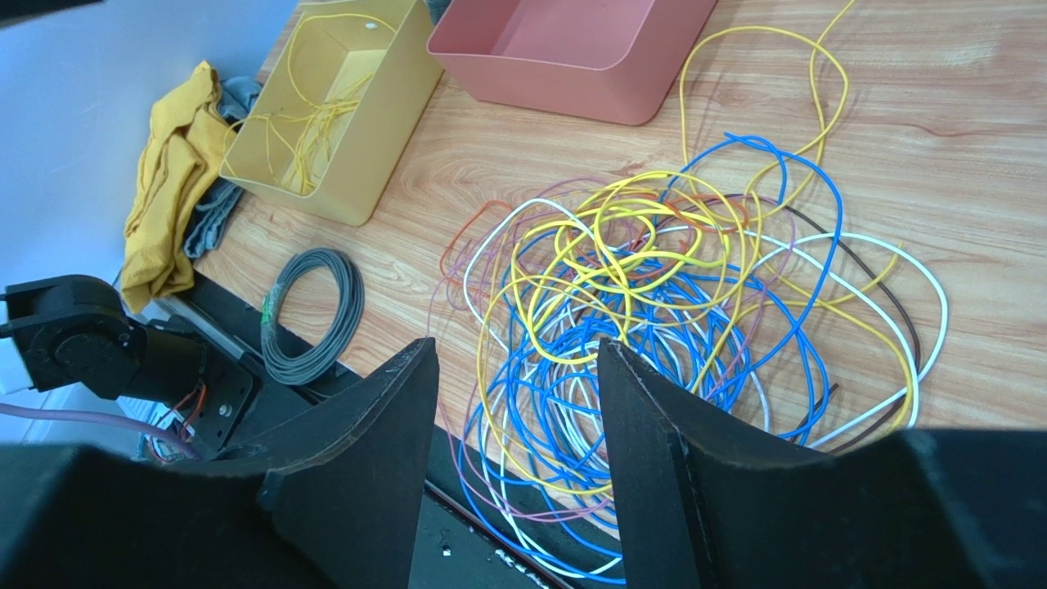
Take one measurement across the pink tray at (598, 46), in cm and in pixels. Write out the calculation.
Real span ≈ 17.7 cm
Opposite edges: (440, 62), (682, 62)
Span in the image = 682 - 440 = 242 px
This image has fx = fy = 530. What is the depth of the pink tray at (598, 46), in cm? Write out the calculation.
Depth = focal length × real span / span in the image = 530 × 17.7 / 242 = 38.8 cm
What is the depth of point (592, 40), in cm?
40.0
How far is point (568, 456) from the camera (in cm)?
28.9
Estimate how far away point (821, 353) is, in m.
0.25
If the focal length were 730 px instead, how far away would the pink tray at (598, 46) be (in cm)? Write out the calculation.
Depth = focal length × real span / span in the image = 730 × 17.7 / 242 = 53.4 cm
